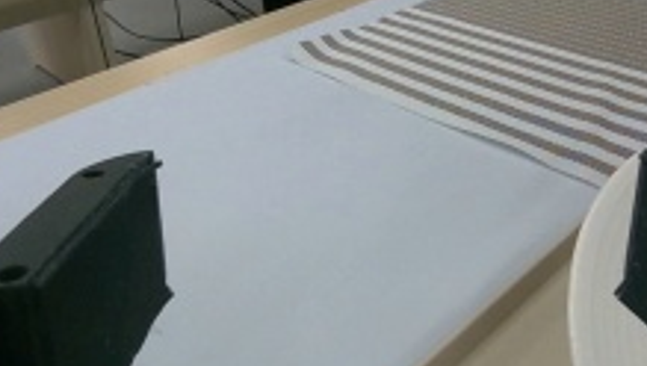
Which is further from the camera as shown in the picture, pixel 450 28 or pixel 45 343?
pixel 450 28

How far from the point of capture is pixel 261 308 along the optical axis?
28.6cm

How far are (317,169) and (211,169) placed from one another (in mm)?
63

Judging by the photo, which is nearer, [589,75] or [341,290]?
[341,290]

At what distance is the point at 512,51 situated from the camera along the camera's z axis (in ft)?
1.616

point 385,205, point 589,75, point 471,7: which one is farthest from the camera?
point 471,7

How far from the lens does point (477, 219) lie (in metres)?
0.328

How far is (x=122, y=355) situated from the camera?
0.090 m

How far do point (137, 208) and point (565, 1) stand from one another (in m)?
0.570

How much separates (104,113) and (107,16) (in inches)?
63.95

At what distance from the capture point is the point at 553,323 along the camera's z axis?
0.265 m

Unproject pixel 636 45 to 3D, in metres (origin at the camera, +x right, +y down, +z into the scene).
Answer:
(0.247, -0.108, 0.490)

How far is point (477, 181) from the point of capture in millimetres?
355

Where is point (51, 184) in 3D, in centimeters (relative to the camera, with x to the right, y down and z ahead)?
(-15.7, 0.0, 37.7)

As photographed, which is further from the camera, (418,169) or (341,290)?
(418,169)

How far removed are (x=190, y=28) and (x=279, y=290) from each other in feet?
6.382

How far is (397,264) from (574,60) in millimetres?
265

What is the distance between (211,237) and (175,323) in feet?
0.187

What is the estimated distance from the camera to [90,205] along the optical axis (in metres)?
0.084

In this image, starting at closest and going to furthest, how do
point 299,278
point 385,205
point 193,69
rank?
point 299,278, point 385,205, point 193,69

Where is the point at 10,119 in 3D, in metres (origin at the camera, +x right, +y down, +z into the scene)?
(-0.223, -0.046, 0.463)

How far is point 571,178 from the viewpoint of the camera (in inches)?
13.87

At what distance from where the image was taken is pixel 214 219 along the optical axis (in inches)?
13.42
